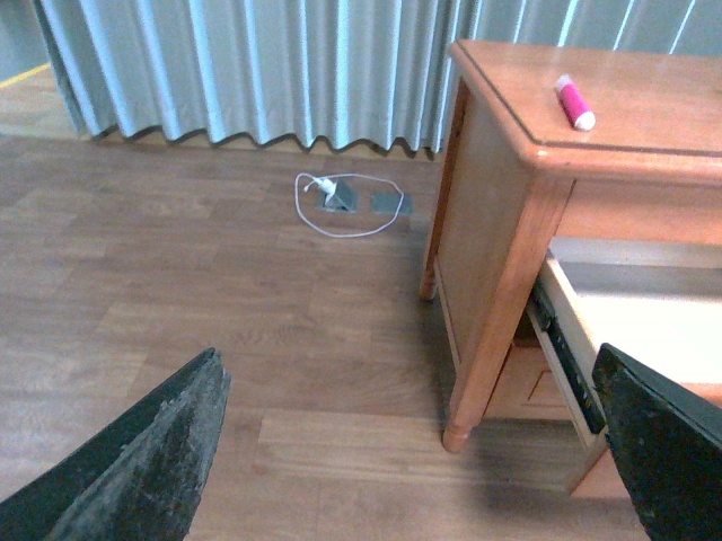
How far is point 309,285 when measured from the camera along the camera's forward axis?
3.331 feet

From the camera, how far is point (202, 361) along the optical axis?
0.292ft

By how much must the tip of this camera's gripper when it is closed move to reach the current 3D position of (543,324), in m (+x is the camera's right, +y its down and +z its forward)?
(0.172, 0.028, 0.346)

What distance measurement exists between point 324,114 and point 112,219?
0.739m

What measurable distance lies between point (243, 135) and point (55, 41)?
1.946ft

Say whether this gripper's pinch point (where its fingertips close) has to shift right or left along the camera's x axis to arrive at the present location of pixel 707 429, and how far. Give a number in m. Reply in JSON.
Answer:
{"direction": "right", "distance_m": 0.045}

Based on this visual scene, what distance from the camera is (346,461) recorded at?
68.7cm

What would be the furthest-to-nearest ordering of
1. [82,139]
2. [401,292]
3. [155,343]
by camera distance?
[82,139], [401,292], [155,343]

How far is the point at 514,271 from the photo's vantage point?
0.450 metres

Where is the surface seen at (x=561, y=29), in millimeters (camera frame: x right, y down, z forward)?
(582, -718, 1291)

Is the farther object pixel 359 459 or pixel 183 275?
pixel 183 275

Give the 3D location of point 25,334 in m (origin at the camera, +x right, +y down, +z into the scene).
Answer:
(-0.646, 0.110, 0.859)

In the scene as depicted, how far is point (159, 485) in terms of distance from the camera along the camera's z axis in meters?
0.074

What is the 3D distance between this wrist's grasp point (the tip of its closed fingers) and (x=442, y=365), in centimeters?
77.6

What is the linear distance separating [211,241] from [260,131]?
556 mm

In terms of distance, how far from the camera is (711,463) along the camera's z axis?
70 millimetres

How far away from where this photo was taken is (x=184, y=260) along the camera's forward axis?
3.473 ft

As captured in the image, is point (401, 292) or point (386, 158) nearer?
point (401, 292)

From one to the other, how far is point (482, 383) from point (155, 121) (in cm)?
142.5

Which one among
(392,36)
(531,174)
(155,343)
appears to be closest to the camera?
(531,174)

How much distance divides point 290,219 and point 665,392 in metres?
1.186

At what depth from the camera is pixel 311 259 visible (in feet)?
3.577

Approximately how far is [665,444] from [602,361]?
22 millimetres

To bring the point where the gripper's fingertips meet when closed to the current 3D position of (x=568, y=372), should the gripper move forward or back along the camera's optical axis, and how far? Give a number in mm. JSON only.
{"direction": "forward", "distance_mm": 301}

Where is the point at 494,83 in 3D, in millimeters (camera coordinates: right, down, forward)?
(149, -215, 497)

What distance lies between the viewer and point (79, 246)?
3.549ft
